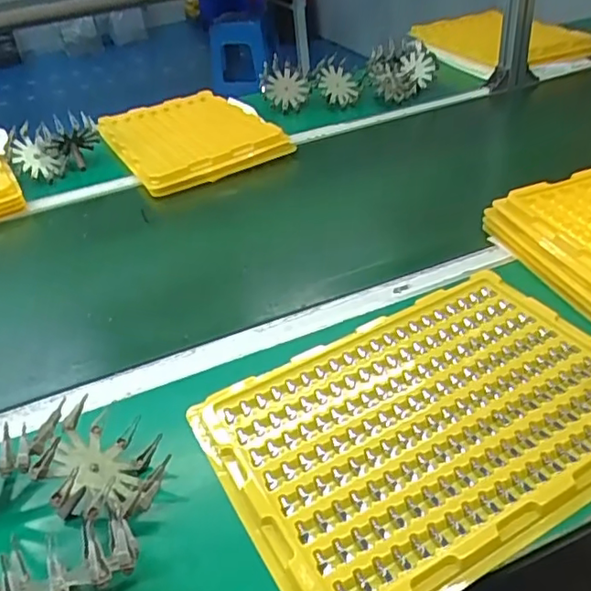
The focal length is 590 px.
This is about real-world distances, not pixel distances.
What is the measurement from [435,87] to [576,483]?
831 mm

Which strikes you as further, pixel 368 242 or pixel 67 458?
pixel 368 242

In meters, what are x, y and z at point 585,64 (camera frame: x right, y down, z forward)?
(0.555, -0.442, 1.129)

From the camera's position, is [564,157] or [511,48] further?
[564,157]

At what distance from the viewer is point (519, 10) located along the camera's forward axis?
3.307ft

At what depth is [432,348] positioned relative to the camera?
0.582 m

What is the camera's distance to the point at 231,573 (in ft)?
1.492

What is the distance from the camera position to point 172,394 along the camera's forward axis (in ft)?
1.958

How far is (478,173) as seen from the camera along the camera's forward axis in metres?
1.085

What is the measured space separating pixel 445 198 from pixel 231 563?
0.795 m

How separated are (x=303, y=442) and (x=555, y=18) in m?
0.976

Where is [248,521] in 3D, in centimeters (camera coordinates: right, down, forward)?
(-3.7, 17.5, 45.7)

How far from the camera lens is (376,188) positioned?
3.395 feet

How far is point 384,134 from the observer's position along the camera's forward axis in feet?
3.424

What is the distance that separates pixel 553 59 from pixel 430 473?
3.113ft

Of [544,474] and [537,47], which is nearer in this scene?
[544,474]

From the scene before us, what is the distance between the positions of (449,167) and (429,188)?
0.052 m

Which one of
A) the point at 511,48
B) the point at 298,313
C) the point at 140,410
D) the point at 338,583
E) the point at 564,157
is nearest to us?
the point at 338,583

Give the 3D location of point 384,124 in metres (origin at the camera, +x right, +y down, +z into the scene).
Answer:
(0.159, -0.304, 1.052)

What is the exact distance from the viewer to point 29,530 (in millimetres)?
484

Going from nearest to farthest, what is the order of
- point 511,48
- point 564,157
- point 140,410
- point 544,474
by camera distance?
point 544,474 → point 140,410 → point 511,48 → point 564,157

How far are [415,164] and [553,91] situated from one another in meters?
0.310

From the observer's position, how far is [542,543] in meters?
0.430
